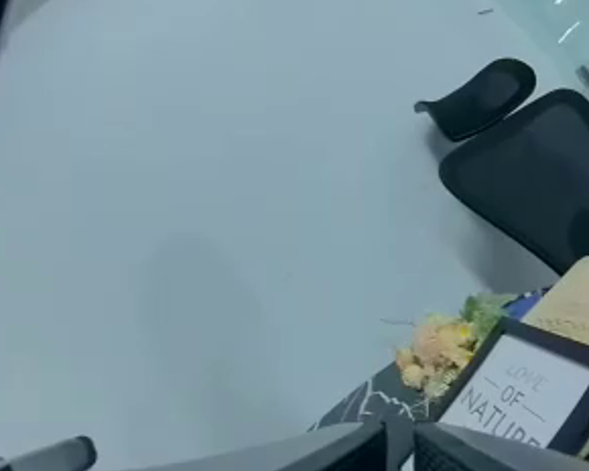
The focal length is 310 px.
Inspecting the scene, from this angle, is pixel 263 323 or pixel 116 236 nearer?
pixel 263 323

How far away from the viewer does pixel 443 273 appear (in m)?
0.698

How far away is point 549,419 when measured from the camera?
0.434ft

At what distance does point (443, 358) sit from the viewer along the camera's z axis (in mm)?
338

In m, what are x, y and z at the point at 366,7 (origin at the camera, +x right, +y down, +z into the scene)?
(0.179, -0.732, 0.862)

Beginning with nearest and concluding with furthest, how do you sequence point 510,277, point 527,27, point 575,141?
1. point 575,141
2. point 510,277
3. point 527,27

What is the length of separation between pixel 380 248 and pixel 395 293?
0.115 meters

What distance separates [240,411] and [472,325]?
0.592 meters

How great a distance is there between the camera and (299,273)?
737 millimetres

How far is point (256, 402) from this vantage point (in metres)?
0.692

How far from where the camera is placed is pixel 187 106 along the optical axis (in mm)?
846

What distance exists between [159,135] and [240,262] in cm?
41.5

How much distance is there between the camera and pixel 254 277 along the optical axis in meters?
0.746

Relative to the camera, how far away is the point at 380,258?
722 millimetres

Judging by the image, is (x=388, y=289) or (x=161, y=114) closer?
(x=388, y=289)

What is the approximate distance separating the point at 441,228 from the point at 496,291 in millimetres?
228

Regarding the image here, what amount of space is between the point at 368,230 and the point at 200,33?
78.1 cm

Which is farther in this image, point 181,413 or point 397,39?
point 397,39

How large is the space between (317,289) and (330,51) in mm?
666

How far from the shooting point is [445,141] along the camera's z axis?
2.483 ft

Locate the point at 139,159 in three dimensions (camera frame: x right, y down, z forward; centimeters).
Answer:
(-41.7, -20.1, 83.4)

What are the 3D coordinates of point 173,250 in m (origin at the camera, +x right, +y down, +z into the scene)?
(-0.296, 0.034, 0.779)

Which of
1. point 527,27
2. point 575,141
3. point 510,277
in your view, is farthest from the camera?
point 527,27
